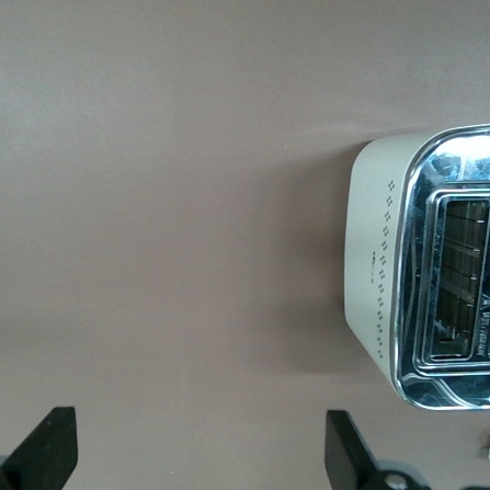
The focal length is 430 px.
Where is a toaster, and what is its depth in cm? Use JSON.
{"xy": [463, 232], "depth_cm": 36.2}
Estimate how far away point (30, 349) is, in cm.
54.7
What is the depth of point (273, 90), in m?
0.48
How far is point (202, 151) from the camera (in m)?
0.49
